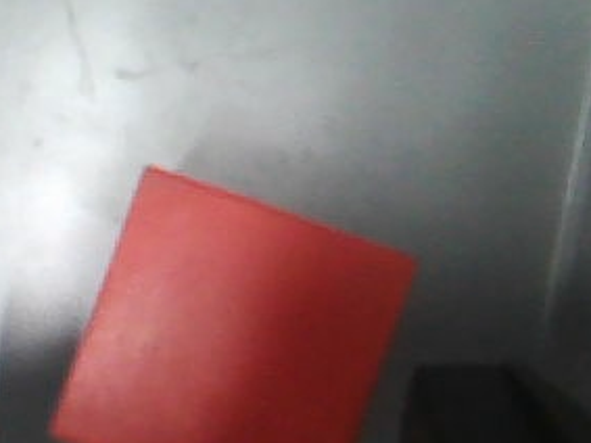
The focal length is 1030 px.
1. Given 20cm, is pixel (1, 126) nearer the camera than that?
Yes.
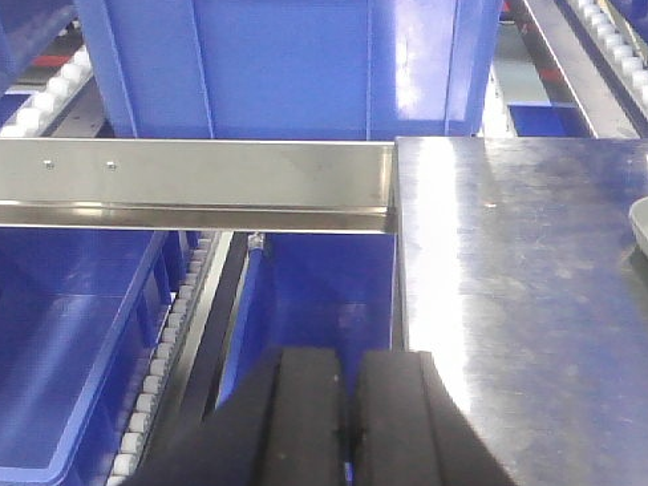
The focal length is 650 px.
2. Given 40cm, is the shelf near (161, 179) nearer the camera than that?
No.
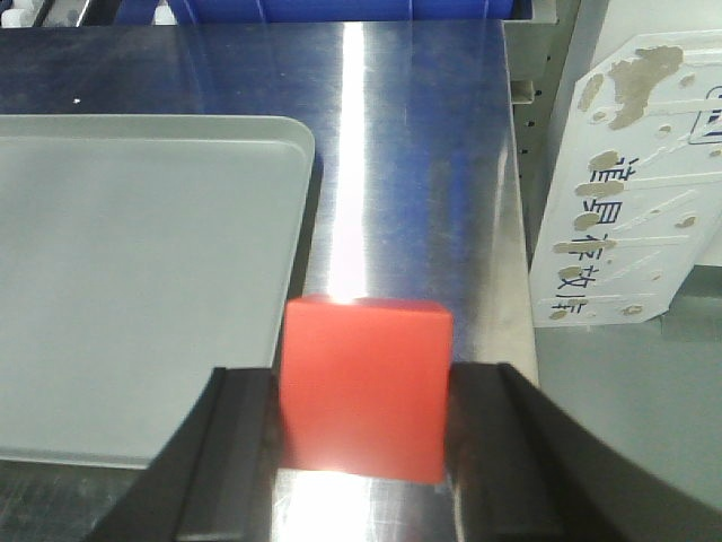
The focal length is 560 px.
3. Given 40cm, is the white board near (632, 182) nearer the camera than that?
No.
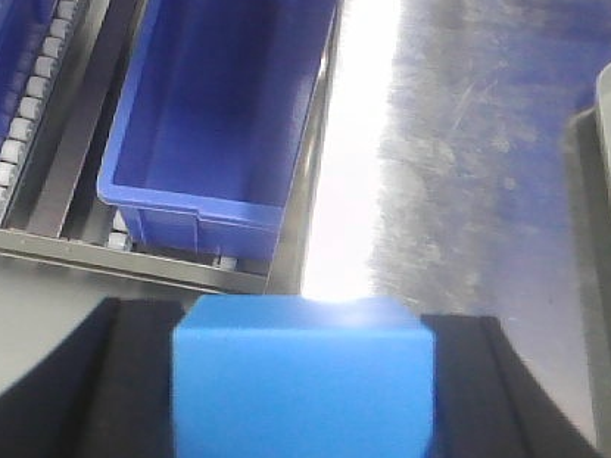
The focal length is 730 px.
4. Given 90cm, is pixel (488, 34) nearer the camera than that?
Yes.
